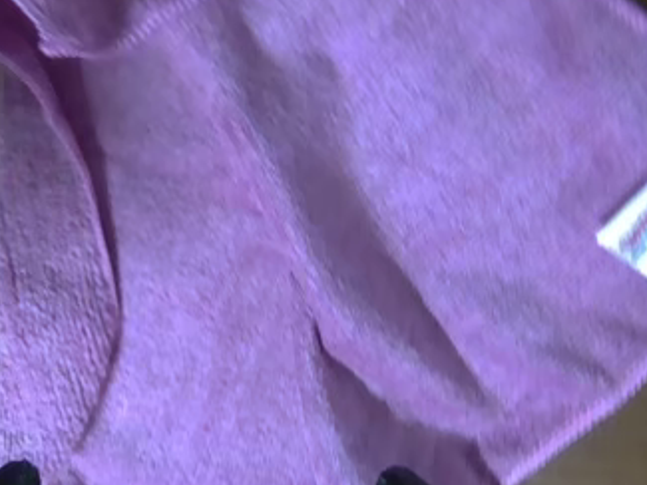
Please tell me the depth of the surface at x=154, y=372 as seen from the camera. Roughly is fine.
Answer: 252 mm
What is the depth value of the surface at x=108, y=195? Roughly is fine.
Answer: 244 mm
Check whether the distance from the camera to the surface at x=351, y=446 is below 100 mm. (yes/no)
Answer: No
